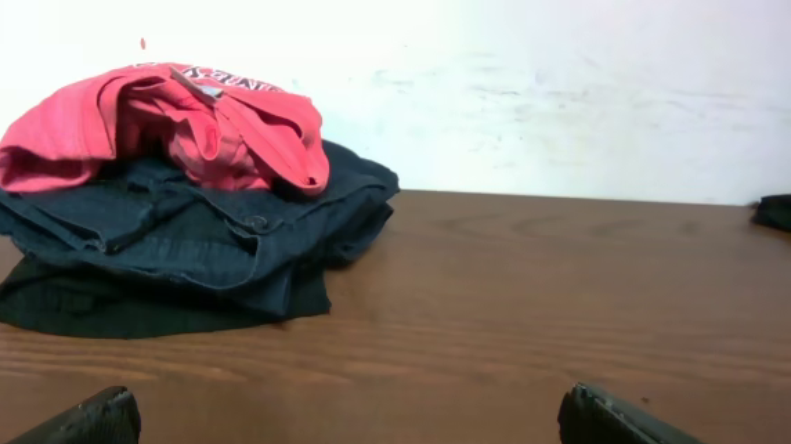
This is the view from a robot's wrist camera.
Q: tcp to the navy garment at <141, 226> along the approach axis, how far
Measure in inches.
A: 8.0 in.
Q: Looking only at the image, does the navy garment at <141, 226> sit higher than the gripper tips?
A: Yes.
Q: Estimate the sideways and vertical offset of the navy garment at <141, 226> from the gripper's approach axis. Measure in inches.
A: Left: 5.5 in, down: 1.8 in.
